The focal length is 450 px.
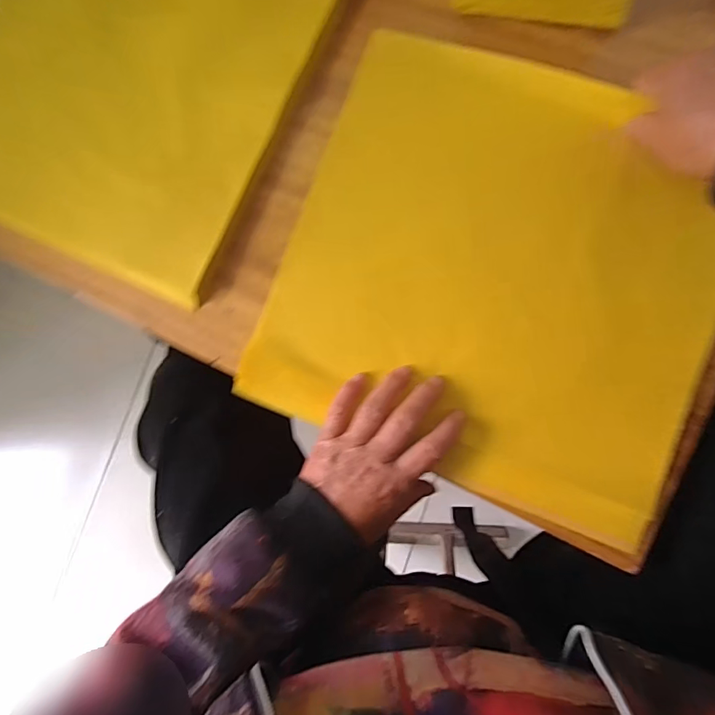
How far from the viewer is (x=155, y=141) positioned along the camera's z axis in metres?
0.378

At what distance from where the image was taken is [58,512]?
1.403 m

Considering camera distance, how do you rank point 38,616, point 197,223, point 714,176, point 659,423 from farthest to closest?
point 38,616
point 197,223
point 659,423
point 714,176

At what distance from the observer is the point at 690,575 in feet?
1.229

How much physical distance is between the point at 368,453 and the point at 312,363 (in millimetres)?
86

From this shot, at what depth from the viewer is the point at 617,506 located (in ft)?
1.046

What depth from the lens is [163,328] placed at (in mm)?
371

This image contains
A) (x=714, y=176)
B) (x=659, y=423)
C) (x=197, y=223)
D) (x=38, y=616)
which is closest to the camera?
(x=714, y=176)

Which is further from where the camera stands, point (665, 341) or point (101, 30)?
point (101, 30)

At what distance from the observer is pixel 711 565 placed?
366 millimetres

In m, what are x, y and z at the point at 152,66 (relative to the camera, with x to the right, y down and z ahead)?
(-0.179, -0.255, 0.382)

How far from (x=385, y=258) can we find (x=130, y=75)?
27.8 cm

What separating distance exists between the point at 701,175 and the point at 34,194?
0.503 metres

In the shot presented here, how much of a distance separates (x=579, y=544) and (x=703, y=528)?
0.438 ft

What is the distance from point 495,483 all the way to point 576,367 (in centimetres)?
10.6

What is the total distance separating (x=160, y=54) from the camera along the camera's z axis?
0.381 metres

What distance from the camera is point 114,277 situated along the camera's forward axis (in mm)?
376

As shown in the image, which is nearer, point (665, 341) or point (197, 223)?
point (665, 341)

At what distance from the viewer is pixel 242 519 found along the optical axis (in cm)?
31.1

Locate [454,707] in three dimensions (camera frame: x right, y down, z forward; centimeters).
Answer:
(5.1, 18.3, 23.7)

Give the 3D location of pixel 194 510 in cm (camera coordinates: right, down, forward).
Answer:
(-15.1, 14.1, 41.2)

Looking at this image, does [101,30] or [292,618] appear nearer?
[292,618]

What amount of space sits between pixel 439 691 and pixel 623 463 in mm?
194
